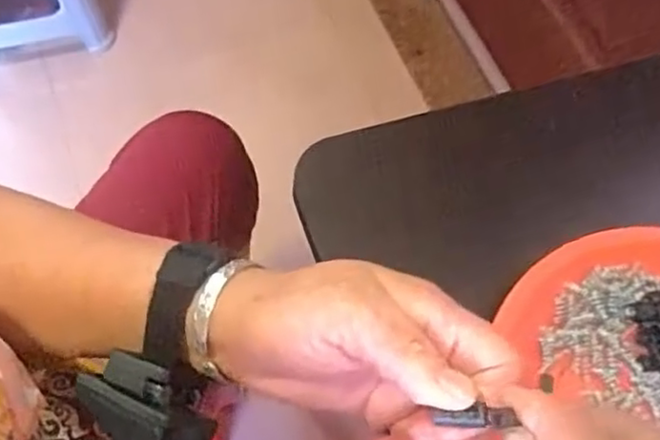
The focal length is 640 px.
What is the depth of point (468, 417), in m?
0.224
